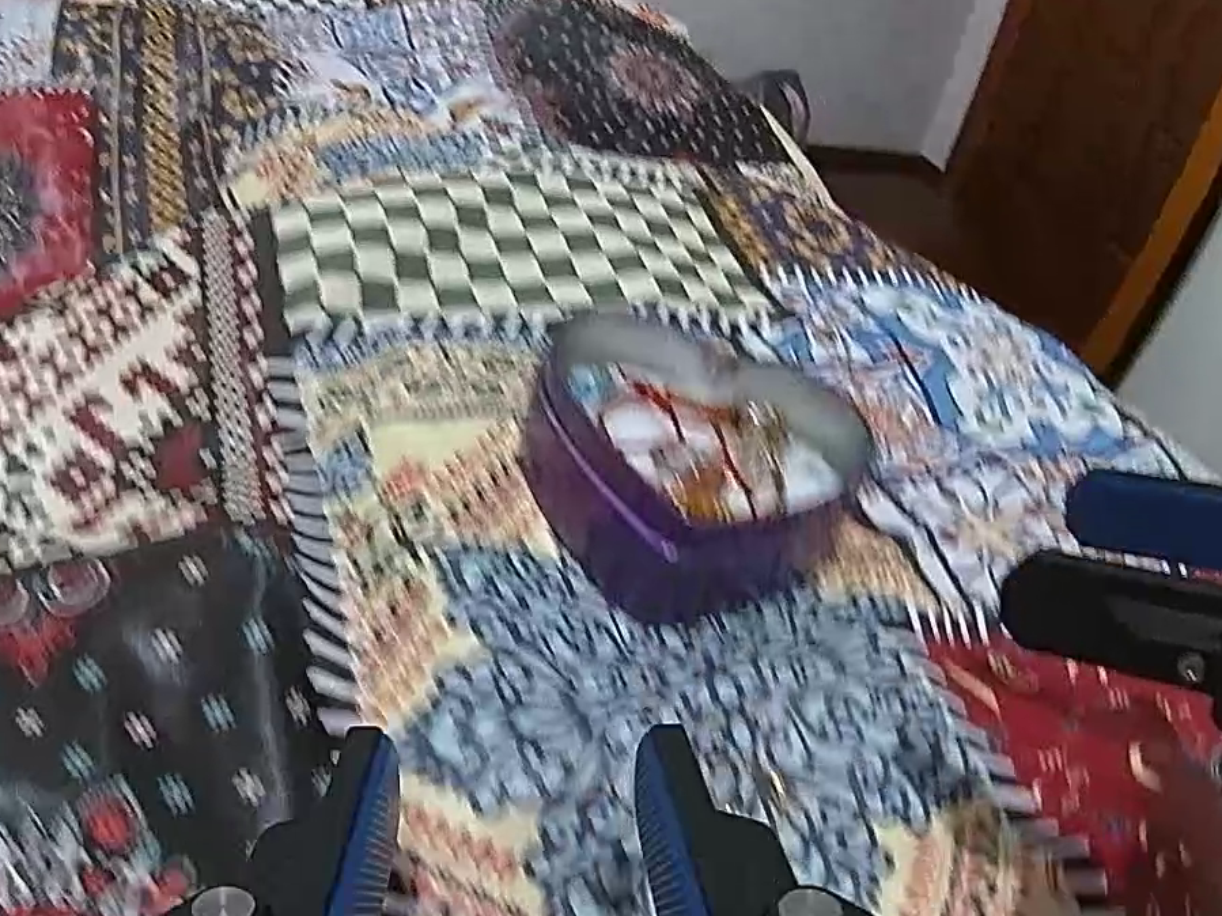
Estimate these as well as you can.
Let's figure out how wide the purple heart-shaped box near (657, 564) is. 0.087 meters
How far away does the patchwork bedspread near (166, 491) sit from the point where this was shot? 0.235 meters
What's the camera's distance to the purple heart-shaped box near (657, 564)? 0.192 meters
